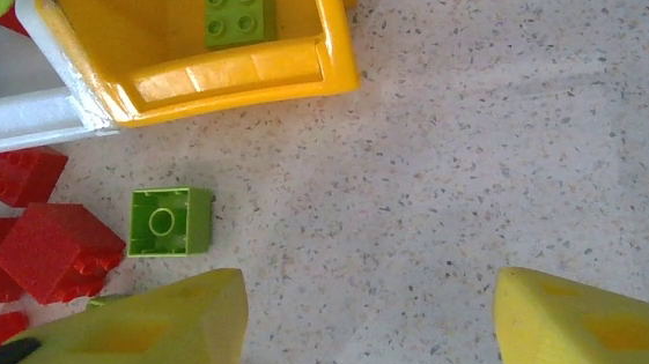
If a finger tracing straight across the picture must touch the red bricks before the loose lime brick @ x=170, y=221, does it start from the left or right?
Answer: left
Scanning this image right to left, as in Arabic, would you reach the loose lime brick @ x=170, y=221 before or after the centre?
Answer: after
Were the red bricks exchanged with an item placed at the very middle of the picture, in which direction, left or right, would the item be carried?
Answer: left
